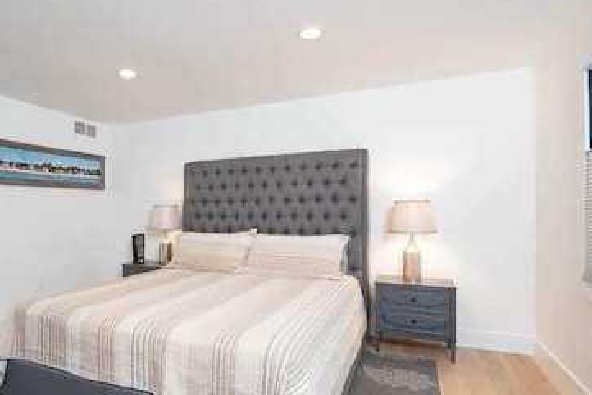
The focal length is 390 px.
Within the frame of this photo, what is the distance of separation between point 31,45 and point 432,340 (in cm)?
353

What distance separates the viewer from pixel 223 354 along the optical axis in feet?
5.24

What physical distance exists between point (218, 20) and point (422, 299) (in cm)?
244

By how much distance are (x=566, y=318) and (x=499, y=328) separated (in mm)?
732

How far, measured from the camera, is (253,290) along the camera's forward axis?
2.57m

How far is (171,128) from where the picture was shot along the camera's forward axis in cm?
435

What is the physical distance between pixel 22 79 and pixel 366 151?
9.86 ft

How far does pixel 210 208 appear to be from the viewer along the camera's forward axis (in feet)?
13.0

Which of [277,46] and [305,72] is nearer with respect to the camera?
[277,46]

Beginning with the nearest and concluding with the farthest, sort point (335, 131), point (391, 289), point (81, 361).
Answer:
point (81, 361), point (391, 289), point (335, 131)

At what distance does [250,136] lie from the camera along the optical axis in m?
4.03

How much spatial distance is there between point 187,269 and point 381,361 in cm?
176

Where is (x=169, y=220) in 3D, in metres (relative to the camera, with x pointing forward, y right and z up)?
(3.97, -1.38, -0.25)

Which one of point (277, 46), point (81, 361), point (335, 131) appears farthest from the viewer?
point (335, 131)

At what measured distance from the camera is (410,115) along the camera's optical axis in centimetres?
362

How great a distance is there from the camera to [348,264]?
11.4 ft

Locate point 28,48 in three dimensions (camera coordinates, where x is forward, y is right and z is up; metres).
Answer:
(2.42, -1.82, 1.01)

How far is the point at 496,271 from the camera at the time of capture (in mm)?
3418

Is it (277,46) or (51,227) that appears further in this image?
(51,227)

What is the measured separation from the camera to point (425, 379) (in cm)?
275

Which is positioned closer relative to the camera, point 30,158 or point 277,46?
point 277,46

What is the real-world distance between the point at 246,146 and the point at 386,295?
1985mm

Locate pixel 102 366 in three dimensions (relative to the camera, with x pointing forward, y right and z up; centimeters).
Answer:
(178, -98, -85)
